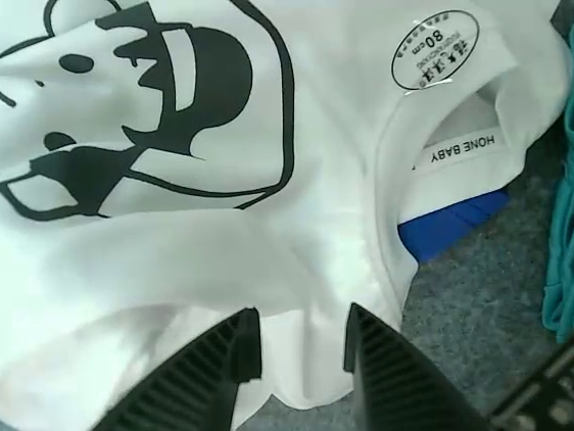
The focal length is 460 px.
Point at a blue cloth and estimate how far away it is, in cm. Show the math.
Location: (452, 225)
Opposite edges: (405, 245), (499, 210)
Apparent span = sqrt((499 - 405)^2 + (245 - 210)^2) = 100 px
Actual span ≈ 4.3 cm
Distance from the camera = focal length * actual span / apparent span = 460 * 4.3 / 100 = 19.8 cm
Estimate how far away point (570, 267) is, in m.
0.20
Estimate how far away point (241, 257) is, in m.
0.15
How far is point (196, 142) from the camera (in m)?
0.18
